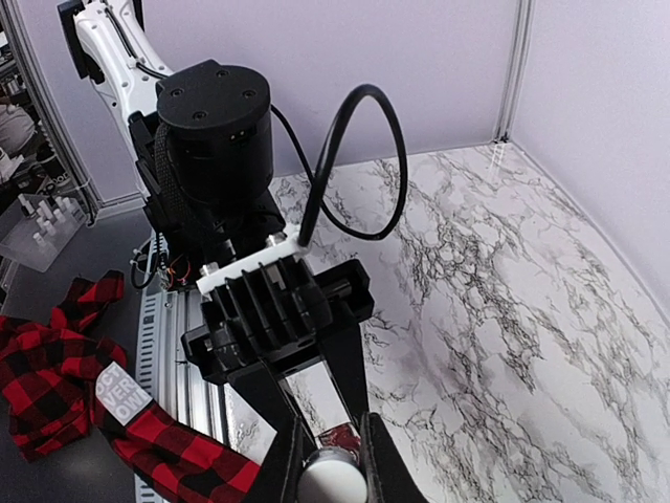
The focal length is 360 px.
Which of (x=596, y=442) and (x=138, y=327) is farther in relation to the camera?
(x=138, y=327)

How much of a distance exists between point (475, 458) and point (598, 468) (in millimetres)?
175

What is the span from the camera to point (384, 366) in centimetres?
44.0

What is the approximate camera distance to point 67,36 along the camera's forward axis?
27.4cm

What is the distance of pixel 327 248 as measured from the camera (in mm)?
587

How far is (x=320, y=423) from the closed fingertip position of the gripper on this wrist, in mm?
337

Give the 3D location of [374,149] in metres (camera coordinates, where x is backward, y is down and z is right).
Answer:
(-0.792, -0.223, 0.108)

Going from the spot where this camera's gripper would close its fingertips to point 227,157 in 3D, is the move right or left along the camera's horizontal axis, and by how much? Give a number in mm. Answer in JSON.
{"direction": "left", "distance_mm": 48}

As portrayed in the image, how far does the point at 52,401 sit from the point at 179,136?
447 mm

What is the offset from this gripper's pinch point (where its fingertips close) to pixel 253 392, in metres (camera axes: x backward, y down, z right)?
(-0.061, 0.014, -0.034)

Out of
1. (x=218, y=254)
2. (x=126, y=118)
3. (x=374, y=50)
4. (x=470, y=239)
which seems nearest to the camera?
(x=218, y=254)

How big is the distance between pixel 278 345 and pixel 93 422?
42.4cm

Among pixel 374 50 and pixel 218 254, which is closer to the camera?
pixel 218 254

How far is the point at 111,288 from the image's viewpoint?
49.9 cm

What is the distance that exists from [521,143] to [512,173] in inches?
6.33

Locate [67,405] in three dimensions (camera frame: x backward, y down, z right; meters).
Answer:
(-0.371, 0.212, -0.351)

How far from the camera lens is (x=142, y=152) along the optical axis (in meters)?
0.238

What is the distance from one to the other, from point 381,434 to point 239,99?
0.487 feet

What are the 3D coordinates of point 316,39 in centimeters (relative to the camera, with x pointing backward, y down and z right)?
(-60.8, -39.6, -1.8)

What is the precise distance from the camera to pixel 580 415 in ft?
1.164

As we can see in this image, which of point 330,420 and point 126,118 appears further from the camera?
point 330,420

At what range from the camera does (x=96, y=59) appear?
0.269 meters

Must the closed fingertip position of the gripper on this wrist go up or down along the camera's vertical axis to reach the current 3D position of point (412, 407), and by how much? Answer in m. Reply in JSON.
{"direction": "down", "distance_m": 0.139}

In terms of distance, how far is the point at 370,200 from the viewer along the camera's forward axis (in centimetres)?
66.5

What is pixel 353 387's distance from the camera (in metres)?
0.162

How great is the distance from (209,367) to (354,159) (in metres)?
0.692

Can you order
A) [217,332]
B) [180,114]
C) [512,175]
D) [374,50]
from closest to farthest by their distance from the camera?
1. [217,332]
2. [180,114]
3. [374,50]
4. [512,175]
